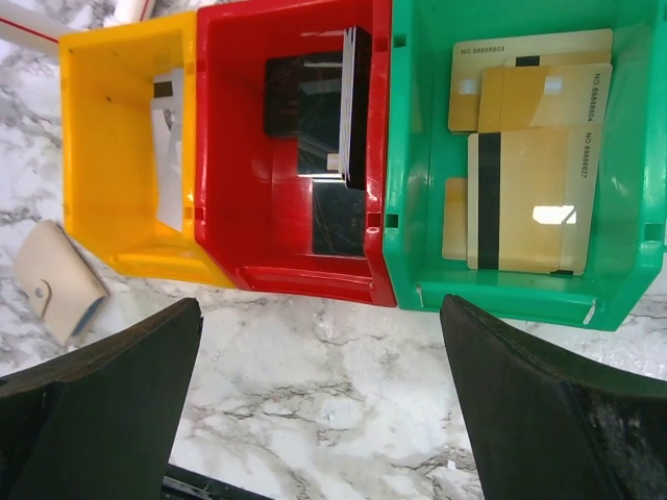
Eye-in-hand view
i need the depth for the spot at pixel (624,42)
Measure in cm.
Roughly 20.7 cm.
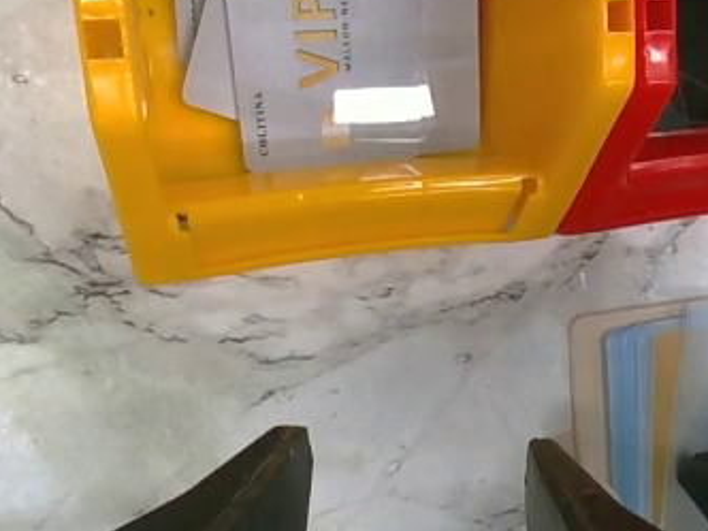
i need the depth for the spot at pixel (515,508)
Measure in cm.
Roughly 29.3 cm.
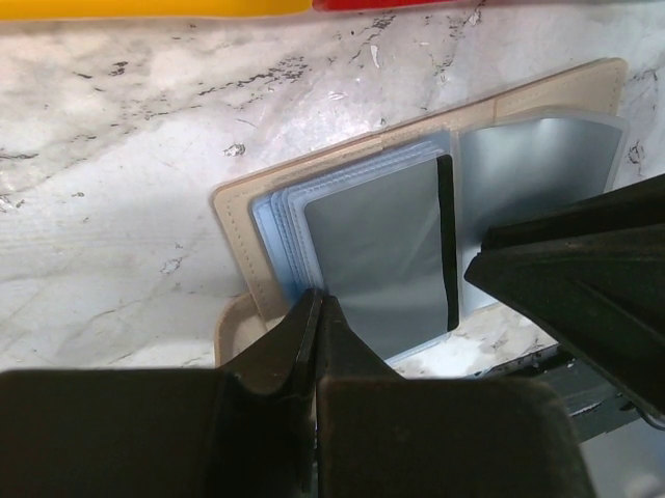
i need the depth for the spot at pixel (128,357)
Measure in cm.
Roughly 14.5 cm.
